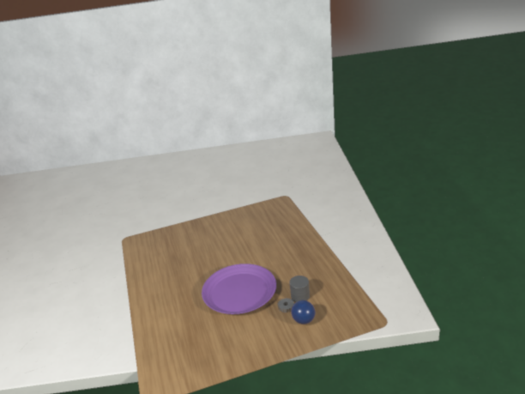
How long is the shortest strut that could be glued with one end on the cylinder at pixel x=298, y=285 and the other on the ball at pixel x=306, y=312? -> 3 cm
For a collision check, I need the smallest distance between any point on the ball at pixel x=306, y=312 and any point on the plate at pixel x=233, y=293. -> 6 cm
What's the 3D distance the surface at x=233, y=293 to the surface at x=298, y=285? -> 14 cm
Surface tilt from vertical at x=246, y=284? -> 90°
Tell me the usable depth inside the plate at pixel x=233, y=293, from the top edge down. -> 1 cm
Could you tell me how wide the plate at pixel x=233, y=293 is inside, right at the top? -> 14 cm
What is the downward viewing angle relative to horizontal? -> 30°
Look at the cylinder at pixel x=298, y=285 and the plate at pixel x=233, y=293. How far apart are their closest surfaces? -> 3 cm
